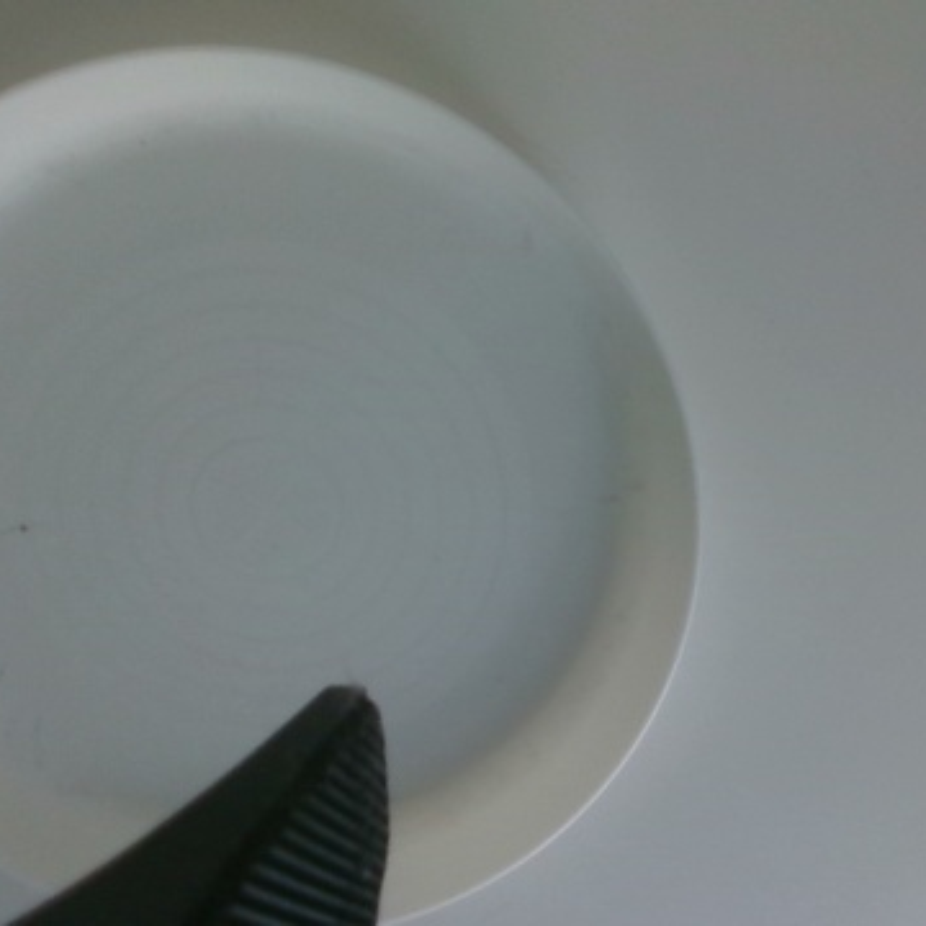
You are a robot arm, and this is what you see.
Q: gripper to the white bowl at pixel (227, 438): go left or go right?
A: Left
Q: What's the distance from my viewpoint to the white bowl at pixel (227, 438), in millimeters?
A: 251 mm
